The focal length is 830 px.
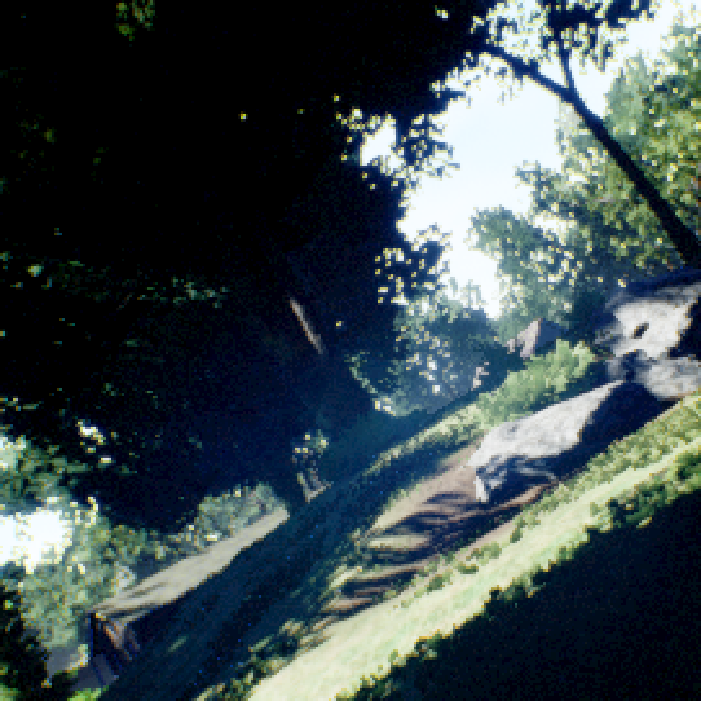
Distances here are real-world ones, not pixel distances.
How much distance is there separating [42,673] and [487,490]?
63817 millimetres

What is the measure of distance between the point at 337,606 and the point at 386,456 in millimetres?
10455

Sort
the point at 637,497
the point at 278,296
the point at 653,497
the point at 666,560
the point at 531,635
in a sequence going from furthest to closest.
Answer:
the point at 278,296
the point at 637,497
the point at 653,497
the point at 531,635
the point at 666,560

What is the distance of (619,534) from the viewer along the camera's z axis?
526 centimetres

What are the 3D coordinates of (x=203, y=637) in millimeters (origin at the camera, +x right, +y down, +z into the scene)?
(-3233, 6552, 19171)

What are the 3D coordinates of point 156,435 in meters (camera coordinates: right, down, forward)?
(-9.55, 4.46, 43.61)

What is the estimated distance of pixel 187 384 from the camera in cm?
4688

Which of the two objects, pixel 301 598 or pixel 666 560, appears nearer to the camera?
pixel 666 560

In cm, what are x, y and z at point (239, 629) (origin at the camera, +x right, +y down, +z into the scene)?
(-196, 515, 1541)

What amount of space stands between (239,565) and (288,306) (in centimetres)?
1301

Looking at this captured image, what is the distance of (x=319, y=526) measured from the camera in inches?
779

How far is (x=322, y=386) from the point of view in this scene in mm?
33002

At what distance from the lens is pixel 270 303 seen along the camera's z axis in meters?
33.9

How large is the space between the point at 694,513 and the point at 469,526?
8620mm

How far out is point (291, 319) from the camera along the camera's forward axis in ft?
112

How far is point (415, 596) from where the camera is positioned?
852cm

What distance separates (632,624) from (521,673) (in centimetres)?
69

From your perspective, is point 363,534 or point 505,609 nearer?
point 505,609

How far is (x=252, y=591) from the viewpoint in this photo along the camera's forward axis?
62.9 ft

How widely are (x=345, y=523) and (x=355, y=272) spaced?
104 feet

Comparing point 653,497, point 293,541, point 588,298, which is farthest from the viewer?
point 588,298

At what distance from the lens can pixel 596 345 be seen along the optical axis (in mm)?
19499

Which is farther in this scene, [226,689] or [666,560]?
[226,689]
